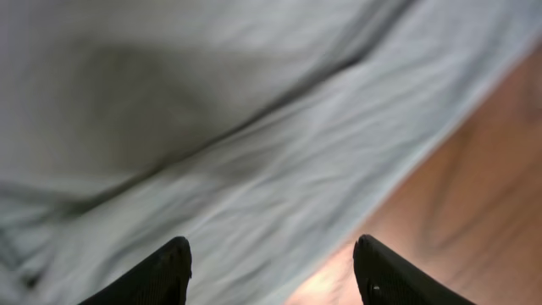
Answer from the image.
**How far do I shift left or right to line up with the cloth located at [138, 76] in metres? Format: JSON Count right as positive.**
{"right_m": -0.091}

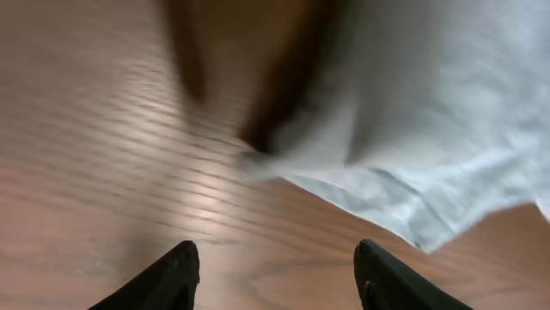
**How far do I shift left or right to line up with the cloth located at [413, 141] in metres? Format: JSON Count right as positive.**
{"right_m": 0.077}

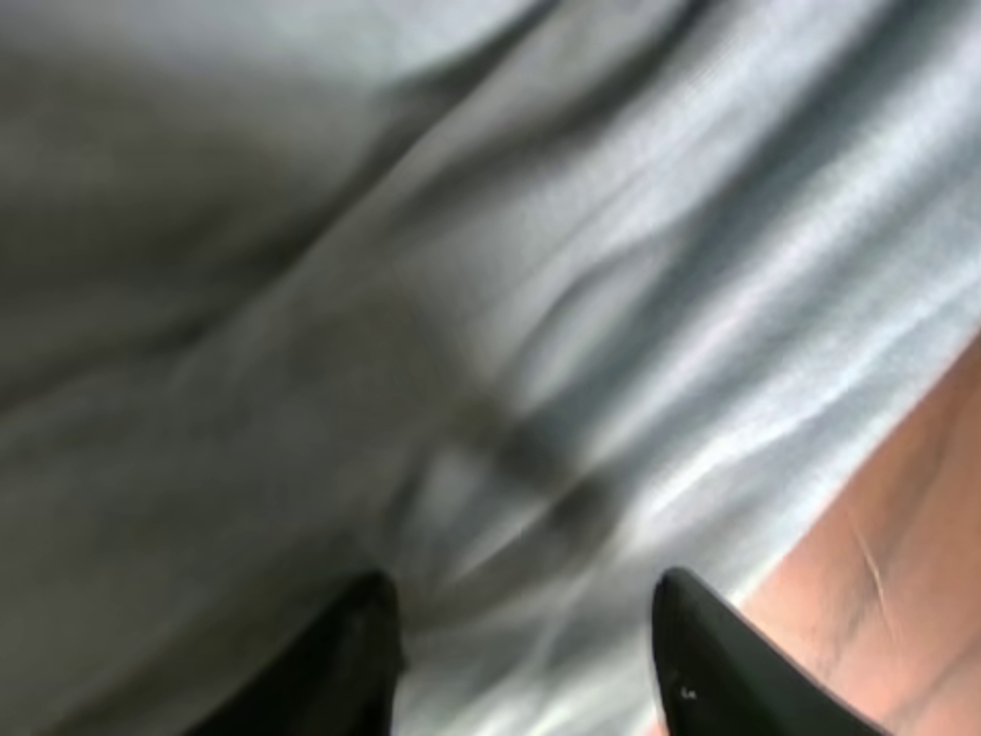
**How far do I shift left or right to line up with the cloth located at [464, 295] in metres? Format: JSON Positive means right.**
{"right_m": -0.008}

